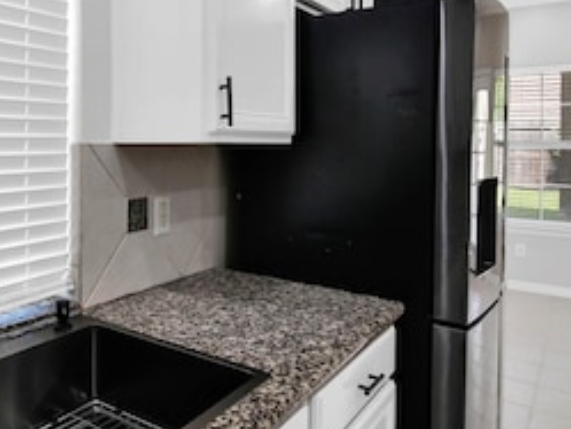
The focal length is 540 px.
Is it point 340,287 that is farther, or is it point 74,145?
point 340,287

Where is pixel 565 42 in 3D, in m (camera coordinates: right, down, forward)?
(2.34, -1.60, 5.72)

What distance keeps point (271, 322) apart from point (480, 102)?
90 centimetres

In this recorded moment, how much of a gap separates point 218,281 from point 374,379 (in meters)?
0.57

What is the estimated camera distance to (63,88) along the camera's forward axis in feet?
4.36

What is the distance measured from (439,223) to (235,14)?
0.82 meters

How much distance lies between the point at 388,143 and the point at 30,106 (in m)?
1.06

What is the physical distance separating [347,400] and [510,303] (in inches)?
178

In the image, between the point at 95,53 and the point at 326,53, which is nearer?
the point at 95,53

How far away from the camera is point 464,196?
5.66 feet

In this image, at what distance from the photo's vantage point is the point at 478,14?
5.73 feet

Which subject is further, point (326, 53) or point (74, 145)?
point (326, 53)

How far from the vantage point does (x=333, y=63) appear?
184 centimetres

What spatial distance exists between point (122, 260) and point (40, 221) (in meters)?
0.32

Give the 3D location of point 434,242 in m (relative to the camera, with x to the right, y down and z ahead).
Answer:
(0.38, 0.06, 1.75)

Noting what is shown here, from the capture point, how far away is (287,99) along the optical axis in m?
1.74

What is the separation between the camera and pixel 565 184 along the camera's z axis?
5846mm

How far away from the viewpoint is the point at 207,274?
196 centimetres

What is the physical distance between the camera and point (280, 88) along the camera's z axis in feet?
5.57

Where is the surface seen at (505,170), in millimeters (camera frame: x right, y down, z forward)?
(696, -169, 2172)

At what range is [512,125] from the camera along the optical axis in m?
5.94
